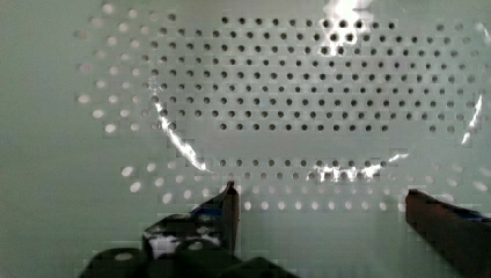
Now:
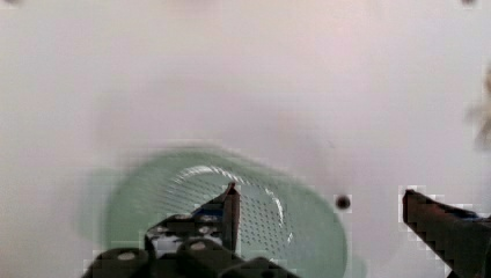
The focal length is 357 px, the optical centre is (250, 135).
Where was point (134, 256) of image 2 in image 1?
on the gripper
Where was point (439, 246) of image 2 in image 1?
on the gripper
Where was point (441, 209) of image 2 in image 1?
on the gripper
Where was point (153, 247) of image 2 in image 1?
on the gripper
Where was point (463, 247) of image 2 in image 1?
on the gripper
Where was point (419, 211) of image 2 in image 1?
on the gripper
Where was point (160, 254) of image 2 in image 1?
on the gripper
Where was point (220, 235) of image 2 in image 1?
on the gripper
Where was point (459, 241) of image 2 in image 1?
on the gripper
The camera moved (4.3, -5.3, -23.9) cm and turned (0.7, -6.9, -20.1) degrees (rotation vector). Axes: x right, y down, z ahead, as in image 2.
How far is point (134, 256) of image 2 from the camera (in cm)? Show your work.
In image 1: it moves with the camera, so can't triangulate
Depth ≈ 9.6 cm
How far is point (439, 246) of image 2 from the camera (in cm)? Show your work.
In image 1: it moves with the camera, so can't triangulate
Depth ≈ 14.2 cm
